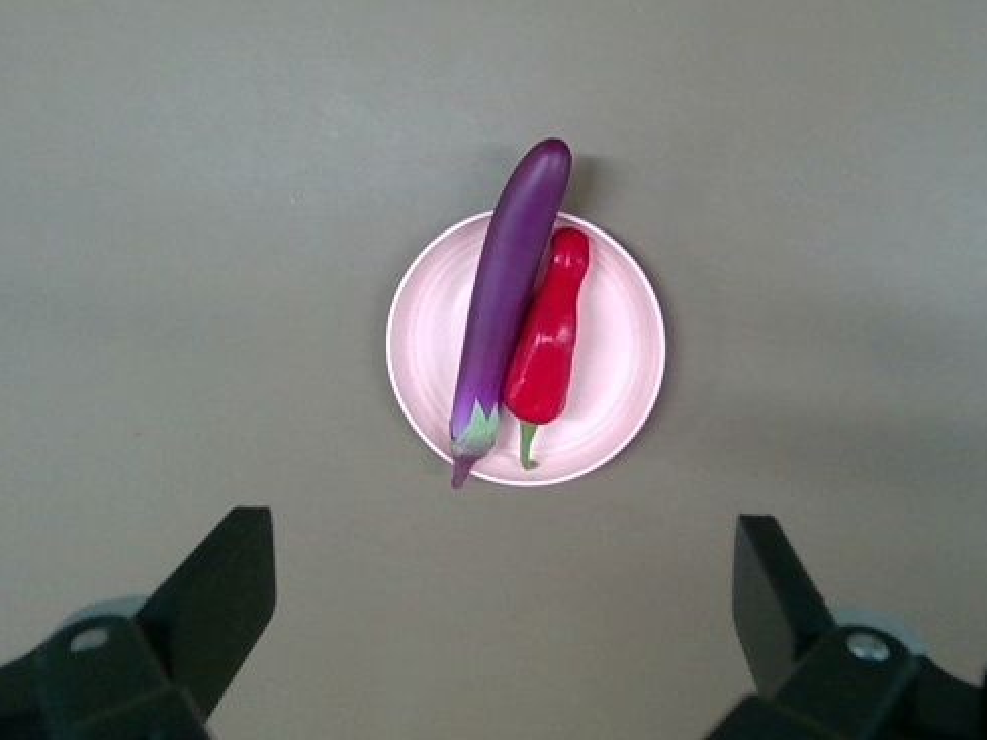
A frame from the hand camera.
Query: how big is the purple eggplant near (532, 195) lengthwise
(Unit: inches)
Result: 9.4 inches.
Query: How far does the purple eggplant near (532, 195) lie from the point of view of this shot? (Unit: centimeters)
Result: 50.7 centimeters.
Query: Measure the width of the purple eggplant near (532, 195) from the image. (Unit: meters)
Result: 0.037 meters.
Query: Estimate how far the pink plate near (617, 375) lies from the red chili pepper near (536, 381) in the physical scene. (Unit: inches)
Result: 2.8 inches.
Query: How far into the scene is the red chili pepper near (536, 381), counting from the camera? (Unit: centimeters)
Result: 52.3 centimeters.
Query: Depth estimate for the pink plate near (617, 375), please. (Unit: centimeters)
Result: 56.5 centimeters.
